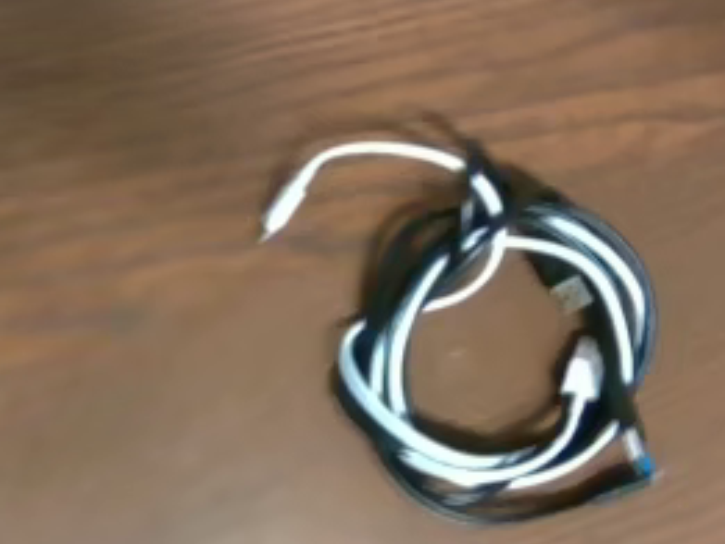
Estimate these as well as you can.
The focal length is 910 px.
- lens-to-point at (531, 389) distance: 368 mm
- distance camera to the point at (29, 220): 333 mm
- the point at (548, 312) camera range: 377 mm
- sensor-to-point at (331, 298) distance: 355 mm
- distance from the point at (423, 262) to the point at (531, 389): 72 mm
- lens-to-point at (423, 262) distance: 345 mm
